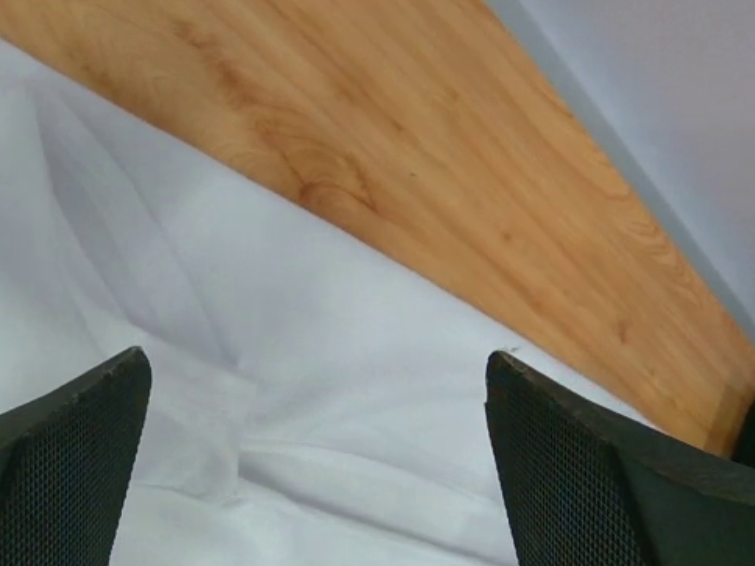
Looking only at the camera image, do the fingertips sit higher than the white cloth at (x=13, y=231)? no
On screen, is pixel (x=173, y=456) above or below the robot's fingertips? below
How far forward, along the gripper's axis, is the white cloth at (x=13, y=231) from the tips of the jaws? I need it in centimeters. 7.6
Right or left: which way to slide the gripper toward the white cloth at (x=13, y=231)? left
